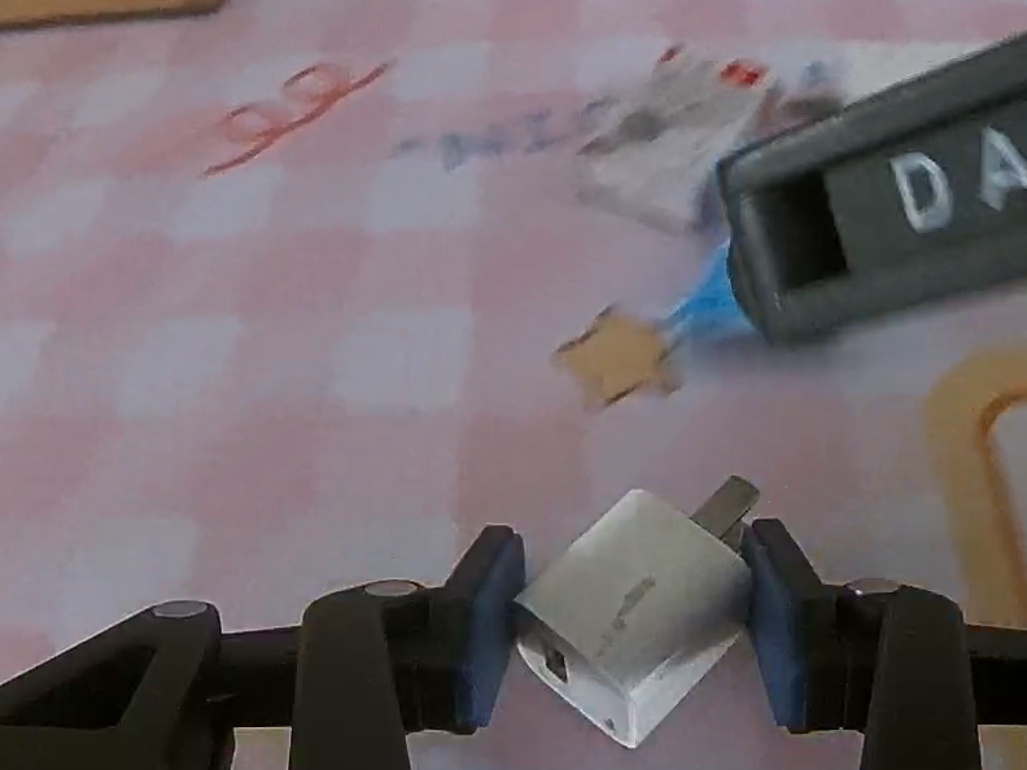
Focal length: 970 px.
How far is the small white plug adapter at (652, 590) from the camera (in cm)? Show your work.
Physical size ≈ 2.5 cm
Edge pixels: (588, 529), (722, 656)
Apparent size = sqrt((722 - 588)^2 + (656 - 529)^2) = 185 px
Distance from the camera = focal length * physical size / apparent size = 970 * 2.5 / 185 = 13.1 cm
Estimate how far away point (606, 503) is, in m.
0.183
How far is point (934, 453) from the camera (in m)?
0.192
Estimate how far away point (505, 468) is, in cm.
18.7
